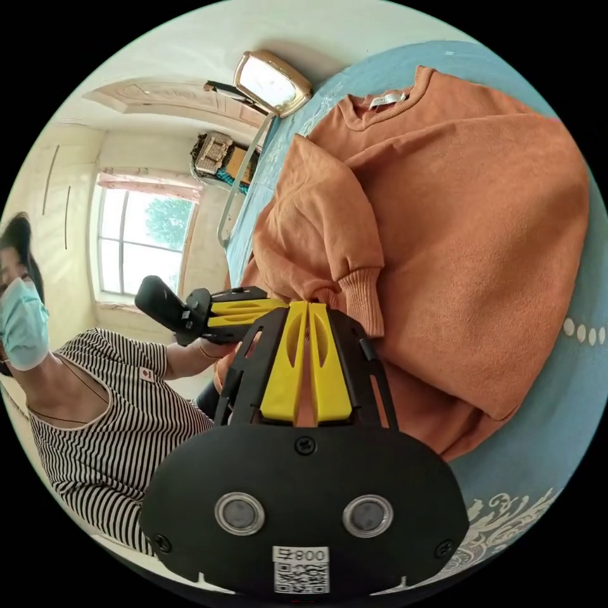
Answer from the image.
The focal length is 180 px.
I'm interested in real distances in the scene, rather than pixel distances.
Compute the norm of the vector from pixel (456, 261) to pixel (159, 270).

4.85 metres

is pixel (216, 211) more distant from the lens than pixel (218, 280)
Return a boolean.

False

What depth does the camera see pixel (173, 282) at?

3.55 metres

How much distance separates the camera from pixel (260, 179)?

0.80 metres

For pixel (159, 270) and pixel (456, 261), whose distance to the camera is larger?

Pixel (159, 270)

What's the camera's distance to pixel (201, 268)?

3.46 metres

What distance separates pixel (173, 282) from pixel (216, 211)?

2.03 metres

